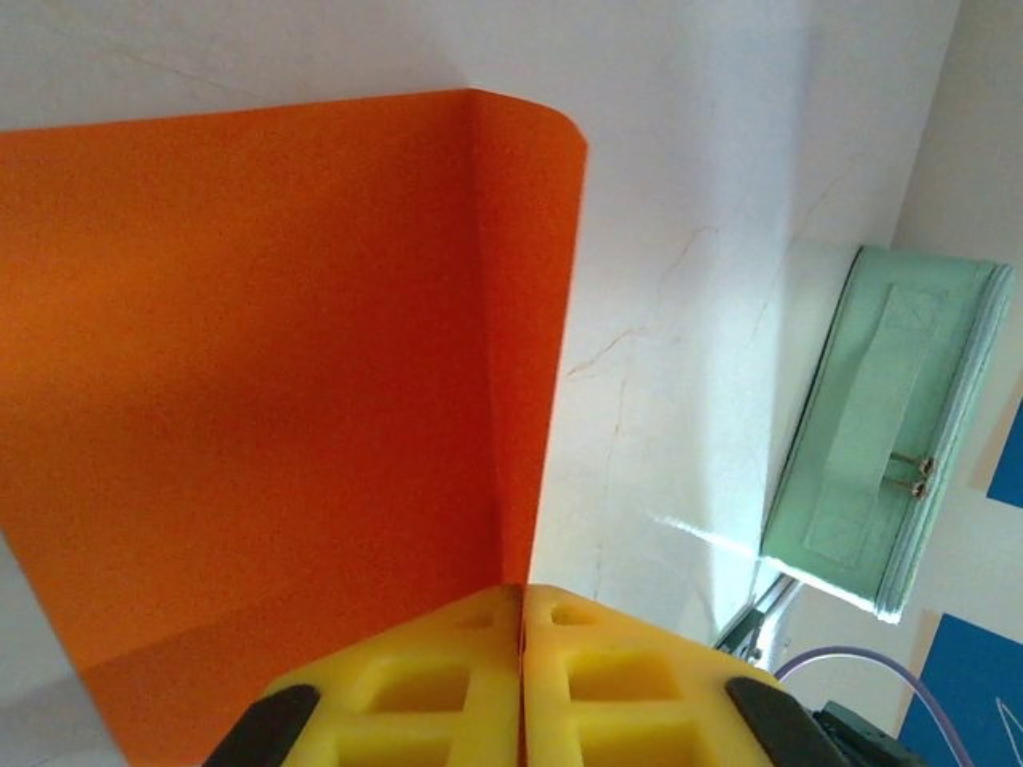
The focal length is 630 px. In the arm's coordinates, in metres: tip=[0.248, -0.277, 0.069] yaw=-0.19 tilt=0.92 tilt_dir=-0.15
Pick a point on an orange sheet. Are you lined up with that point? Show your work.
Orange sheet: at (282, 326)
Where the gripper would land if lowered vertically: (314, 500)
Gap right in the picture ≈ 0.000 m
Gap up in the picture ≈ 0.036 m
Picture right, in the arm's axes = (cos(yaw), sin(yaw)) = (cos(-0.19), sin(-0.19)) = (0.982, -0.189)
Picture up, in the arm's axes = (-sin(yaw), cos(yaw)) = (0.189, 0.982)
Move = gap right × picture right + gap up × picture up = 0.000 × (0.982, -0.189) + 0.036 × (0.189, 0.982) = (0.007, 0.035) m
Target = tip + move = (0.248, -0.277) + (0.007, 0.035) = (0.255, -0.242) m
Distance to move = √(0.007² + 0.035²) = 0.036 m
Lined up (within 0.02 m)? 0.036 ≥ 0.02, so no
